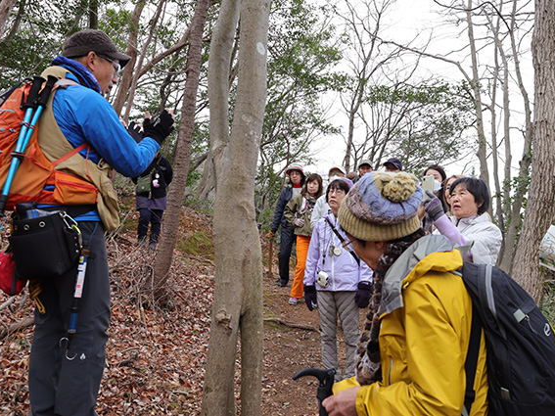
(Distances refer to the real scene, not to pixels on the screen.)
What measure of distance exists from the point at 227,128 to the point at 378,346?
2215mm

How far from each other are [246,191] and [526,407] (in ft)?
6.79

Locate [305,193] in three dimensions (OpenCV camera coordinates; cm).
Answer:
(54, -28, 767)

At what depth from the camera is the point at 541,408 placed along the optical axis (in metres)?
1.39

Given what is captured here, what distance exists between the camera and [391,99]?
64.2 feet

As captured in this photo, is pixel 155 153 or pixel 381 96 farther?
pixel 381 96

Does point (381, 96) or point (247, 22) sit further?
point (381, 96)

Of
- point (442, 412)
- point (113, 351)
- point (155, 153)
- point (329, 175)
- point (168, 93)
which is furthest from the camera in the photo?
point (168, 93)

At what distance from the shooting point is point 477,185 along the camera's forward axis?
3.56 m

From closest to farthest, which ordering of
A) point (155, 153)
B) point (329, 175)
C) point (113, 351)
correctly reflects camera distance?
1. point (155, 153)
2. point (113, 351)
3. point (329, 175)

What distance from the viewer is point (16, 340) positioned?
3.73m

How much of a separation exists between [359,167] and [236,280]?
194 inches

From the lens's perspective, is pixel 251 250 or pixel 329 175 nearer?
pixel 251 250

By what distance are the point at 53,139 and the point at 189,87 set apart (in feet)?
11.4

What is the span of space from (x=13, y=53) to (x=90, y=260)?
12747 mm

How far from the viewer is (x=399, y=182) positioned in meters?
1.71

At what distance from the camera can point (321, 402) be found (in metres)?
1.77

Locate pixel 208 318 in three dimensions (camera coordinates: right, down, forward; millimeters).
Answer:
(-1021, 1623, 5845)

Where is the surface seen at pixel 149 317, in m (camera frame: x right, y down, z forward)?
(-1.67, 1.42, 5.16)

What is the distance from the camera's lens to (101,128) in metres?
2.18

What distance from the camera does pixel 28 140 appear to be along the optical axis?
6.78ft

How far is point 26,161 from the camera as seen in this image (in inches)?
81.4

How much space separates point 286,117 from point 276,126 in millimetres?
628
